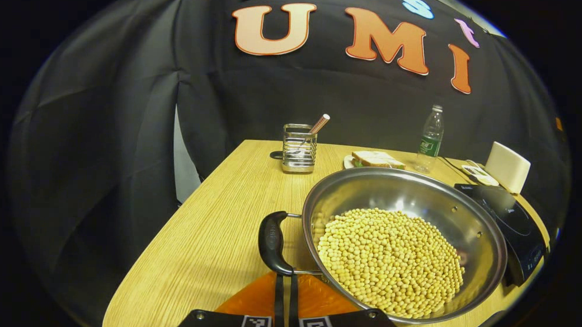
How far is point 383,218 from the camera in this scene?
0.863 feet

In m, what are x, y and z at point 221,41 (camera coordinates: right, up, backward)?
(-0.272, 0.574, -0.570)

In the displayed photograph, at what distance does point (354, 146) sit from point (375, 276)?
553 mm

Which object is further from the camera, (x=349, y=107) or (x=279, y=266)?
(x=349, y=107)

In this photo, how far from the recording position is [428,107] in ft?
1.862

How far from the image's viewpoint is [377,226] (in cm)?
24.4

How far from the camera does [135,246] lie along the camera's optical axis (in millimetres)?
448

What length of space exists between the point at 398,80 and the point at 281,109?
0.474 meters

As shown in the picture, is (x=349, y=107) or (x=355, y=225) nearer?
(x=355, y=225)

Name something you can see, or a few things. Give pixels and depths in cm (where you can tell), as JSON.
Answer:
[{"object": "plate", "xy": [348, 162], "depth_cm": 47.1}, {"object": "black induction cooktop", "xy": [514, 228]}, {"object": "steel pot", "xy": [408, 189], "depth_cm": 28.4}, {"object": "wooden table", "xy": [213, 222], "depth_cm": 25.2}, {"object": "water bottle", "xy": [430, 138]}, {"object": "wire holder", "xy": [300, 148]}]

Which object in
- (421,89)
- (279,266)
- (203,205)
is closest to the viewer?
(279,266)

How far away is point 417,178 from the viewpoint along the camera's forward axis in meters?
0.279

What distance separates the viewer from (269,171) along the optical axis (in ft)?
1.401

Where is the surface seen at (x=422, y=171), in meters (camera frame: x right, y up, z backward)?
(0.393, -0.019, -0.462)

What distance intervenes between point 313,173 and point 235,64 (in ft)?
1.878

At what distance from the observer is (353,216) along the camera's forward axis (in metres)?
0.264

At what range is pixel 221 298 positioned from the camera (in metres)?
0.136

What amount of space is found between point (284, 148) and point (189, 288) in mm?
353
